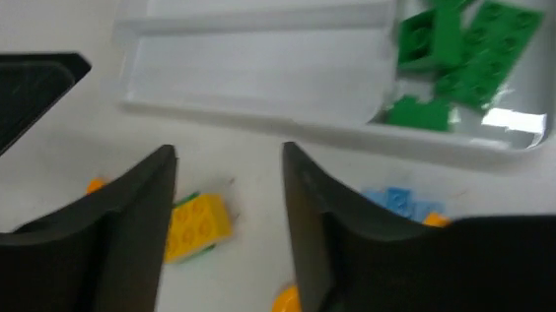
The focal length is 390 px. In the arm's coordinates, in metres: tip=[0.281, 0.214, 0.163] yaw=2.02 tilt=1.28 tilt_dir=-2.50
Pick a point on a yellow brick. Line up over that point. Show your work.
Yellow brick: pixel (193, 225)
Going straight down, the gripper lands at: (347, 188)
Gap right in the picture ~ -0.100 m
Gap up in the picture ~ -0.022 m
Picture right, in the arm's axes = (cos(yaw), sin(yaw)) = (cos(2.02), sin(2.02)) = (-0.434, 0.901)
Picture up, in the arm's axes = (-sin(yaw), cos(yaw)) = (-0.901, -0.434)
Move = gap right * picture right + gap up * picture up = -0.100 * (-0.434, 0.901) + (-0.022) * (-0.901, -0.434) = (0.063, -0.081) m
New position = tip + move = (0.281, 0.214) + (0.063, -0.081) = (0.344, 0.133) m
Distance to move = sqrt(0.063**2 + (-0.081)**2) = 0.103 m
Already lined up (within 0.02 m)? 0.103 >= 0.02, so no
